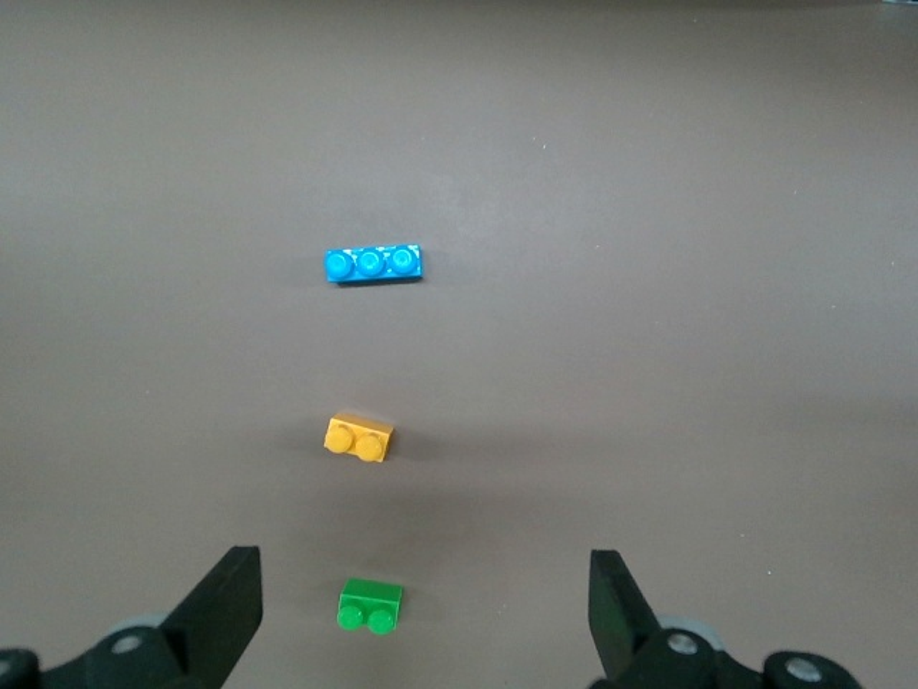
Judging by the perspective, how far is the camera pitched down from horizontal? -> roughly 86°
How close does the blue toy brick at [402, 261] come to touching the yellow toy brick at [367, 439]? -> roughly 14 centimeters
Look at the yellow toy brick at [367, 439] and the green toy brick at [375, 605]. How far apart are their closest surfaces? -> roughly 15 centimeters
